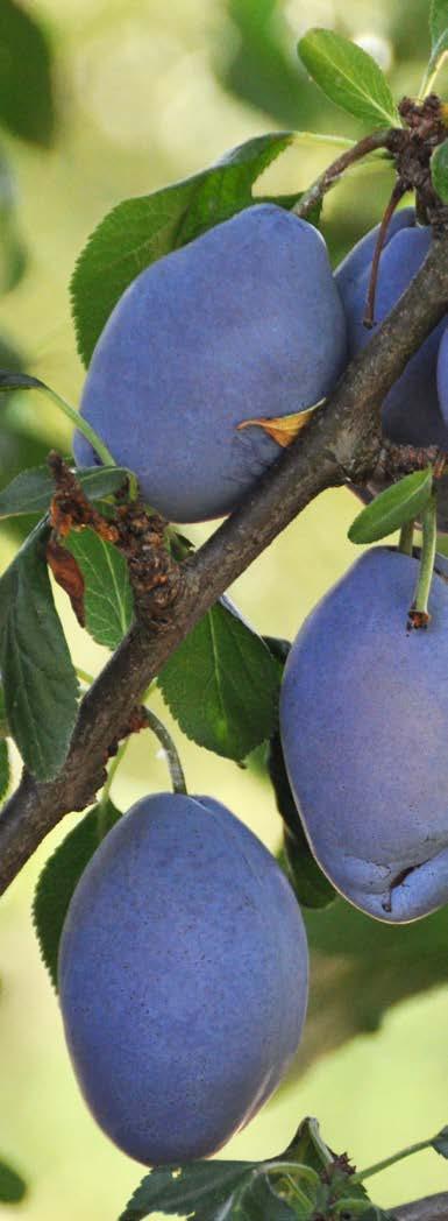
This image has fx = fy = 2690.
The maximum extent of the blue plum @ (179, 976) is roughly 2 inches.
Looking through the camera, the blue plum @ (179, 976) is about 13 inches away.
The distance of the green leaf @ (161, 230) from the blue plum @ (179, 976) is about 4 inches.
